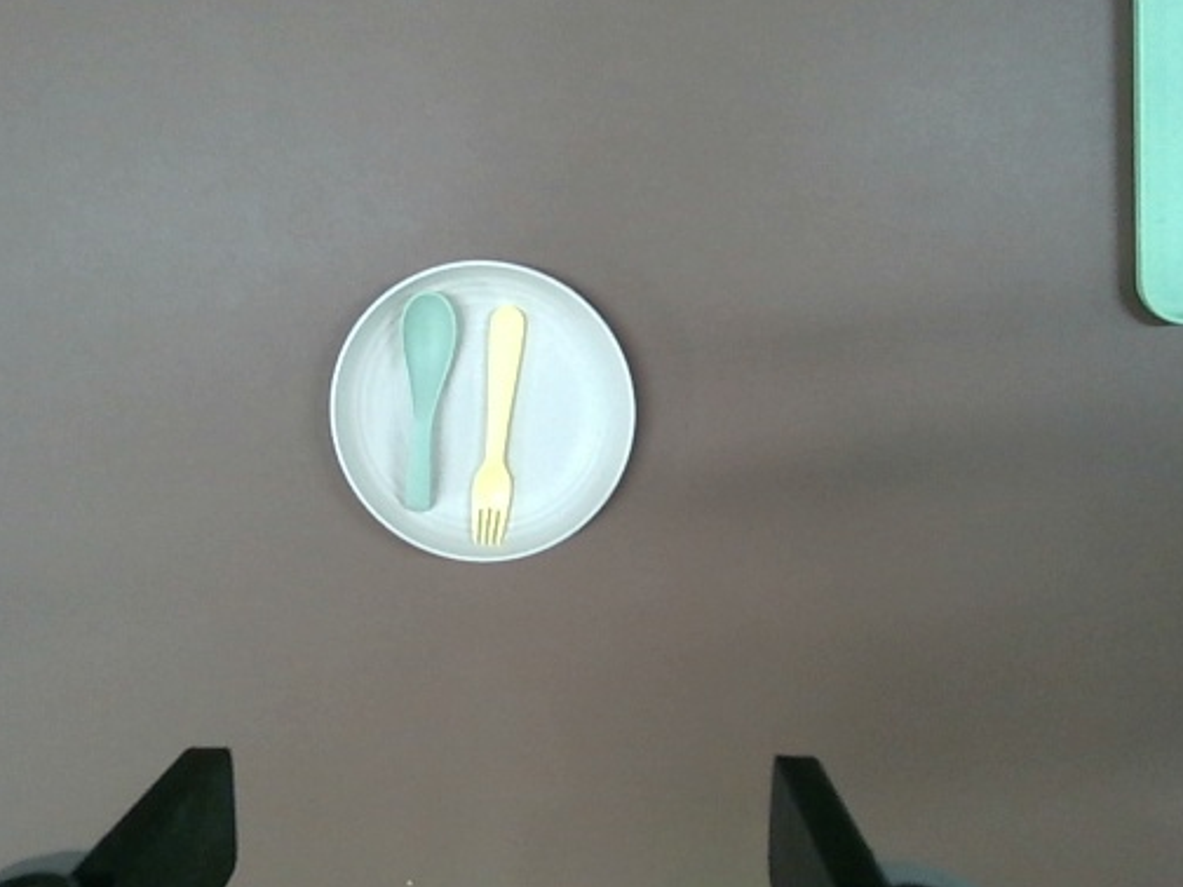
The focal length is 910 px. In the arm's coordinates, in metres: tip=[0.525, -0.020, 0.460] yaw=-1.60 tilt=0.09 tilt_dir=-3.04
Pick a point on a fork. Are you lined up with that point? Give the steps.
Fork: at (498, 421)
Going straight down, the gripper lands at: (537, 437)
Gap right in the image ~ -0.025 m
Gap up in the image ~ 0.012 m
Image right, in the arm's axes = (cos(yaw), sin(yaw)) = (cos(-1.60), sin(-1.60)) = (-0.029, -1.000)
Image up, in the arm's axes = (-sin(yaw), cos(yaw)) = (1.000, -0.029)
Move = gap right * image right + gap up * image up = -0.025 * (-0.029, -1.000) + 0.012 * (1.000, -0.029) = (0.013, 0.025) m
Target = tip + move = (0.525, -0.020) + (0.013, 0.025) = (0.538, 0.005) m
Length of the move = sqrt(0.013**2 + 0.025**2) = 0.028 m
Lined up (within 0.02 m)? 0.028 >= 0.02, so no
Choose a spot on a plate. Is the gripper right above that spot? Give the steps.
Plate: at (578, 397)
Going straight down, the gripper lands at: (537, 437)
Gap right in the image ~ 0.027 m
Gap up in the image ~ 0.027 m
Image right, in the arm's axes = (cos(yaw), sin(yaw)) = (cos(-1.60), sin(-1.60)) = (-0.029, -1.000)
Image up, in the arm's axes = (-sin(yaw), cos(yaw)) = (1.000, -0.029)
Move = gap right * image right + gap up * image up = 0.027 * (-0.029, -1.000) + 0.027 * (1.000, -0.029) = (0.026, -0.028) m
Target = tip + move = (0.525, -0.020) + (0.026, -0.028) = (0.551, -0.048) m
Length of the move = sqrt(0.026**2 + (-0.028)**2) = 0.038 m
Lined up (within 0.02 m)? 0.038 >= 0.02, so no
